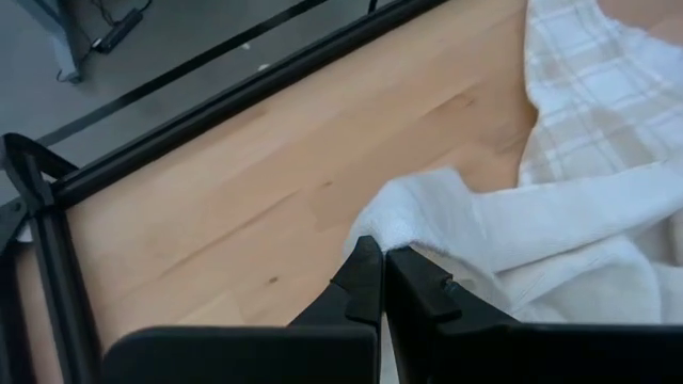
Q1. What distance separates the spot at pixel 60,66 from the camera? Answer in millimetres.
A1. around 1581 millimetres

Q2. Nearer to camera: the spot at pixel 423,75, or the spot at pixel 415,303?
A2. the spot at pixel 415,303

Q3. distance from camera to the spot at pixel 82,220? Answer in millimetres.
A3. around 329 millimetres

